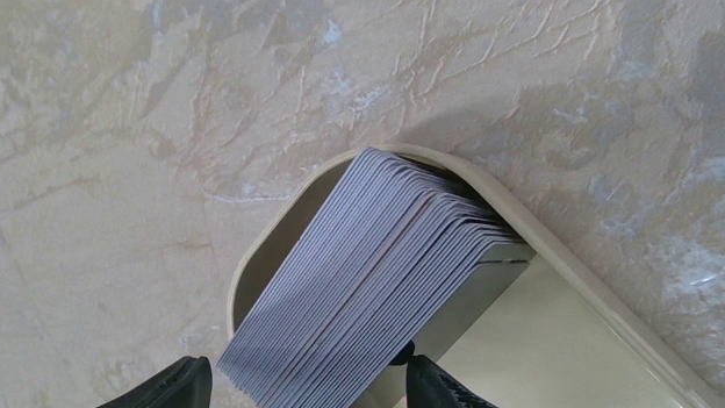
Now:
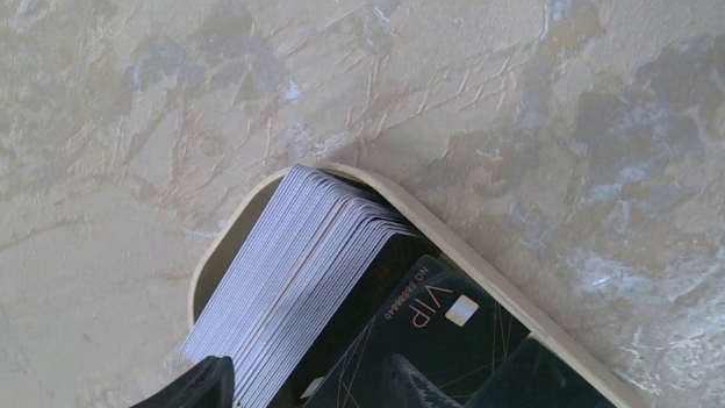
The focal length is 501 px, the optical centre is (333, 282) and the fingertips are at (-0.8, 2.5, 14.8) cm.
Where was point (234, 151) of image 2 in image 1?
[261, 105]
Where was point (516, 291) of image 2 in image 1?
[605, 288]
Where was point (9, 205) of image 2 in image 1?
[26, 159]
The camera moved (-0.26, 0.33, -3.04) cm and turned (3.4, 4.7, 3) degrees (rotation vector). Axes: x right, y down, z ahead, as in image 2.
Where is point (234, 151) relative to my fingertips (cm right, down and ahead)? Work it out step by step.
Match in image 1: (261, 105)
Lens distortion: small
With the camera's turn undone = (261, 105) rotated by (-3.4, -4.7, -3) degrees = (212, 140)
Shift in x = 212 − 234 = -22 px
Pixels from centre = 212 − 333 = -121 px
Depth = (focal length × move right − pixels from centre × move ahead) ÷ shift = (501 × (-0.26) − (-121) × (-3.04)) ÷ (-22) = (-130.26 − 367.84) ÷ (-22) = -498.1 ÷ (-22) = 22.6 cm
Right of the camera = (x − centre x) × depth ÷ focal length = (234 − 333) × 22.6 ÷ 501 = -4.5 cm
Down from the camera = (y − centre y) × depth ÷ focal length = (151 − 282) × 22.6 ÷ 501 = -5.9 cm
From the fingertips = (right, down, depth) − fingertips = (-4.5, -5.9, 22.6) − (-0.8, 2.5, 14.8) = (-3.7, -8.4, 7.8) cm
Would the fingertips close on that exact spot? no
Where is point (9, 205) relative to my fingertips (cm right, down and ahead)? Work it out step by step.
Match in image 1: (26, 159)
Lens distortion: small
With the camera's turn undone = (26, 159) rotated by (-3.4, -4.7, -3) degrees = (-35, 202)
Shift in x = -35 − 9 = -44 px
Pixels from centre = -35 − 333 = -368 px
Depth = (focal length × move right − pixels from centre × move ahead) ÷ shift = (501 × (-0.26) − (-368) × (-3.04)) ÷ (-44) = (-130.26 − 1118.72) ÷ (-44) = -1248.98 ÷ (-44) = 28.4 cm
Right of the camera ≈ -18.6 cm
Down from the camera ≈ -4.5 cm
From the fingertips = (right, down, depth) − fingertips = (-18.6, -4.5, 28.4) − (-0.8, 2.5, 14.8) = (-17.8, -7.0, 13.6) cm
Would the fingertips close on that exact spot? no
